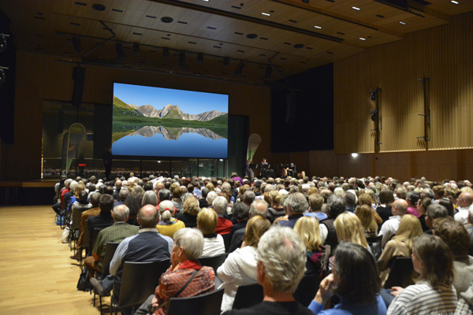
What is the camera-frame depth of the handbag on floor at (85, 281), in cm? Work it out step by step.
Opposite edges: (84, 268), (87, 291)
Real size across the line of sight ≈ 28.5 cm
Size in pixels = √((87 - 84)² + (291 - 268)²) = 23 px
Focal length ≈ 350 px
Depth = focal length × real size / size in pixels = 350 × 28.5 / 23 = 433.7 cm
